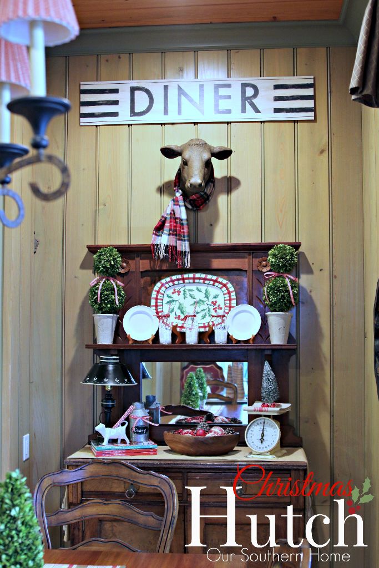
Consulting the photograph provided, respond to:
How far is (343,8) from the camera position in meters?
3.11

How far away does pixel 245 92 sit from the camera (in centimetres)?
333

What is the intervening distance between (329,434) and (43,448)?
1.51m

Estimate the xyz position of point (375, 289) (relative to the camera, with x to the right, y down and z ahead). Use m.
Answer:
(0.88, 0.03, 2.91)

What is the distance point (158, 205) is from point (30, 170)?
0.71 m

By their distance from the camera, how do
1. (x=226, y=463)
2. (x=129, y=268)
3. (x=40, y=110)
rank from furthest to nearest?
(x=129, y=268)
(x=226, y=463)
(x=40, y=110)

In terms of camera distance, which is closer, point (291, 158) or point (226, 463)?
point (226, 463)

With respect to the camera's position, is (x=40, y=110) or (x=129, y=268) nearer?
(x=40, y=110)

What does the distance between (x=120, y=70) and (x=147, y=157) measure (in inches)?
20.5

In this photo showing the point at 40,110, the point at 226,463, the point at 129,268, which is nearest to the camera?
the point at 40,110

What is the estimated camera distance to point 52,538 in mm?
3166

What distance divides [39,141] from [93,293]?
2056 mm

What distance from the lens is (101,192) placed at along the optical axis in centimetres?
337

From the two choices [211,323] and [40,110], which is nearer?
[40,110]

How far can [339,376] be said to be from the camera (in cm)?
318

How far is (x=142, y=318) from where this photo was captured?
3.21 metres

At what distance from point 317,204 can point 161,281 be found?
0.93 metres

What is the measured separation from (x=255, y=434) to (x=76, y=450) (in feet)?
3.24

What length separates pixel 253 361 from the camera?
3191 mm

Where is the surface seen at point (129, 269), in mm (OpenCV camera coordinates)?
(-323, -79, 3291)

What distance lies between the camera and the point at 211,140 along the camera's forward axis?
3340 mm

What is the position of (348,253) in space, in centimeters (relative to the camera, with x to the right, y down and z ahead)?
(84, -16, 322)

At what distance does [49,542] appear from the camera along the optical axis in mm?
2086
